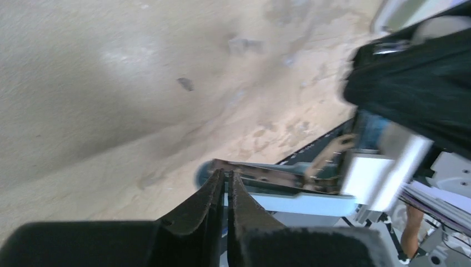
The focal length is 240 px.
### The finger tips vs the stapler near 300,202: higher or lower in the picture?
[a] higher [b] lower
a

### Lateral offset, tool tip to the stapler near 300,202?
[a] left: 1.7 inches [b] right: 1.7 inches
b

